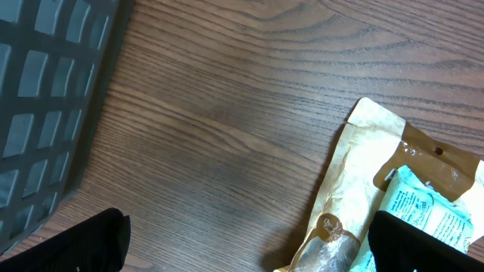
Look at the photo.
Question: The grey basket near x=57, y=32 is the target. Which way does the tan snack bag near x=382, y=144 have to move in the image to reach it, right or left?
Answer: left

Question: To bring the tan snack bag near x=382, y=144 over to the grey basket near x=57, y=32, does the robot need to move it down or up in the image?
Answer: up

